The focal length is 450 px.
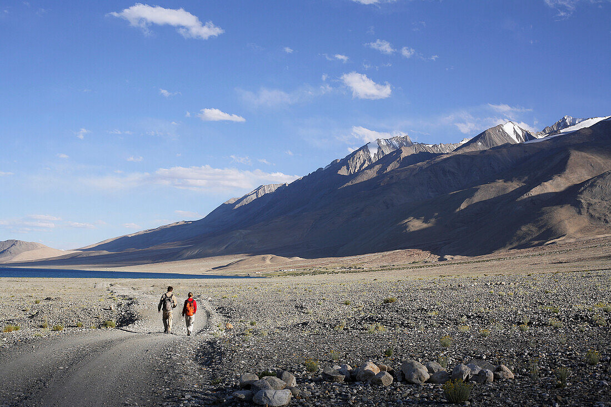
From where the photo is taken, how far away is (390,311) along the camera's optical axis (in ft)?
69.8

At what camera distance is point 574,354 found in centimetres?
1097

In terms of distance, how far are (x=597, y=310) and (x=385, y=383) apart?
526 inches

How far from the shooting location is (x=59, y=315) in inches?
920

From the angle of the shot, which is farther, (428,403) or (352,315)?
(352,315)

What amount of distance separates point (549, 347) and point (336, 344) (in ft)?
19.1

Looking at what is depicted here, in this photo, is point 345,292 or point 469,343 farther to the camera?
point 345,292

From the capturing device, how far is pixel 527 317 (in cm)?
1720

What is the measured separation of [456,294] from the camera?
2862cm

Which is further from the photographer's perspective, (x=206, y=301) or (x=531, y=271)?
(x=531, y=271)

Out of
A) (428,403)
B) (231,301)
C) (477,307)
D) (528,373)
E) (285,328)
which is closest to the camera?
(428,403)

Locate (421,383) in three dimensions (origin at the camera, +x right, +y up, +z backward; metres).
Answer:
(2.32, -3.61, -9.09)

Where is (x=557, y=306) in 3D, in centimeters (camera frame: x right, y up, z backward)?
(1110, -452, -1997)

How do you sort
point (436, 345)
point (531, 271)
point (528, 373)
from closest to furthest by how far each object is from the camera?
point (528, 373), point (436, 345), point (531, 271)

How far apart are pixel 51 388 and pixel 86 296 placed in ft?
101

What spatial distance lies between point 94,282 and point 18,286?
13700 mm

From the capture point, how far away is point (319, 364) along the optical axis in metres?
11.2

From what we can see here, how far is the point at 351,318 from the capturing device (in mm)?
19703

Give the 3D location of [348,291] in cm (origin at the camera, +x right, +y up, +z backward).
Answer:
(339, -696, -3578)

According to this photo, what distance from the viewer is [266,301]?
2931 cm

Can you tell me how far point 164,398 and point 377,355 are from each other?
5.82m

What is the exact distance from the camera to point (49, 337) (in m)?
16.1

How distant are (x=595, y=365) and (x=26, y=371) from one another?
12751 millimetres
